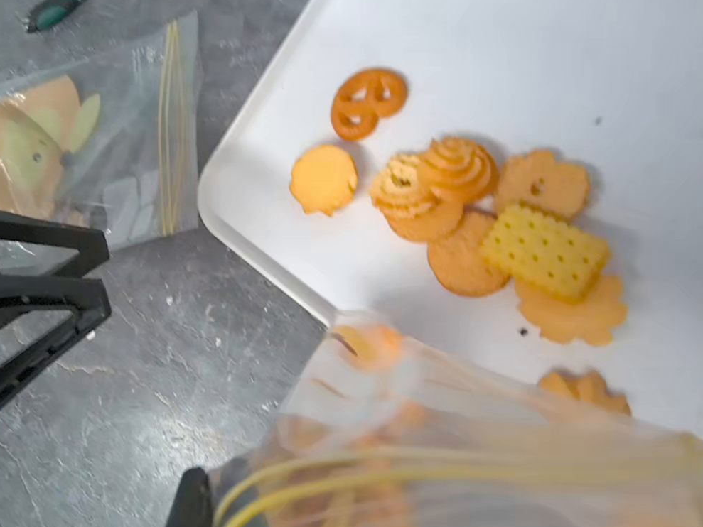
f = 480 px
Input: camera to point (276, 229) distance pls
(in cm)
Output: 31.7
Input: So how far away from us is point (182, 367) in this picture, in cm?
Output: 31.4
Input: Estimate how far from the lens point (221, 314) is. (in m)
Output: 0.316
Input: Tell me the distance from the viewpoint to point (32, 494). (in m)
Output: 0.314
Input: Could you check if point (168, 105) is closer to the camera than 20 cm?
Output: no
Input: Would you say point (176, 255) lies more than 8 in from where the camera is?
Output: yes
